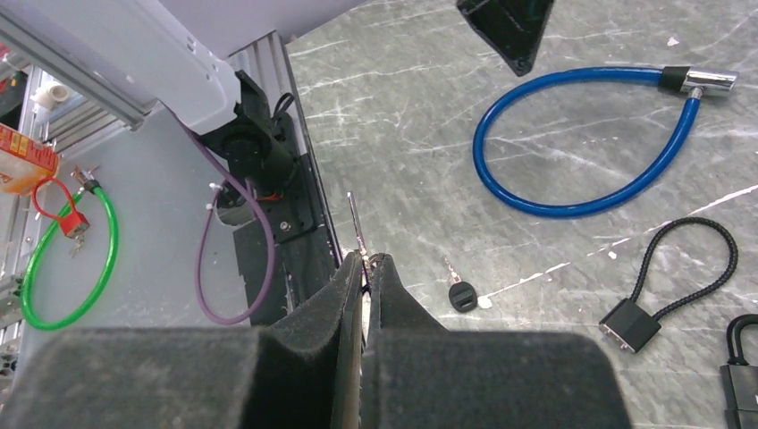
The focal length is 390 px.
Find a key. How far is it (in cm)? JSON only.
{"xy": [461, 294], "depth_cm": 38.5}
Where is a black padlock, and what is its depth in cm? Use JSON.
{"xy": [737, 373], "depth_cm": 28.2}
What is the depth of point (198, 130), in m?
0.38
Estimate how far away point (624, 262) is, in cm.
35.4
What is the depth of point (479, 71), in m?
0.49
